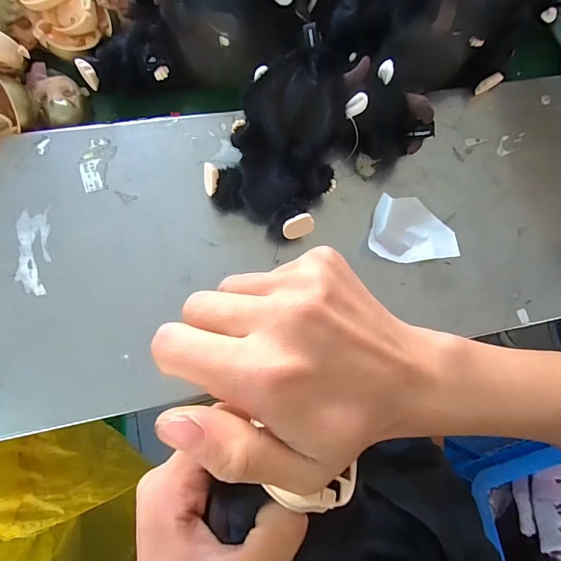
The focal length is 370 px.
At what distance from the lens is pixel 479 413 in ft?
0.605

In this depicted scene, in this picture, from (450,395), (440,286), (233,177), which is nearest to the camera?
(450,395)

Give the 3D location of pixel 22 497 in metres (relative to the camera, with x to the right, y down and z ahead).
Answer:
(-0.268, 0.225, 0.388)

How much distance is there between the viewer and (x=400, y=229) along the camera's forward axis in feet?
1.093

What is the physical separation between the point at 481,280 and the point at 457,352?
0.631 feet

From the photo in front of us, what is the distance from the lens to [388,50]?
0.306 m

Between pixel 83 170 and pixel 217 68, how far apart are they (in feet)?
0.498

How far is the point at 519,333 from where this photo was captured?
3.415 ft

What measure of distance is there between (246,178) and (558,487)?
25.53 inches

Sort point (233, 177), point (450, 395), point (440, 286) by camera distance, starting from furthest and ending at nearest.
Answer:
point (440, 286)
point (233, 177)
point (450, 395)

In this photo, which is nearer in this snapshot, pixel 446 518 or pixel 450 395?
pixel 450 395

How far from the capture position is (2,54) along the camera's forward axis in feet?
0.972

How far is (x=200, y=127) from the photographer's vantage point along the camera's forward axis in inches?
12.97

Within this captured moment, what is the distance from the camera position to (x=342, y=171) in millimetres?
341

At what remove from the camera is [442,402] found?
17.6cm

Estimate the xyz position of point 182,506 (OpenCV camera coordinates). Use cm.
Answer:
(-4.4, 10.2, 16.8)

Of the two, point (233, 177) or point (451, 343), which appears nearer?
point (451, 343)

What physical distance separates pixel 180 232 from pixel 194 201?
0.096 feet

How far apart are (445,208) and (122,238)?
0.289 metres

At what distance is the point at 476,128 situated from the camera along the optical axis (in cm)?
36.7

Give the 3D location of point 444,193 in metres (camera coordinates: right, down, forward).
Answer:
(0.155, -0.082, 0.352)

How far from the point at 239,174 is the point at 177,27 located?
5.47 inches
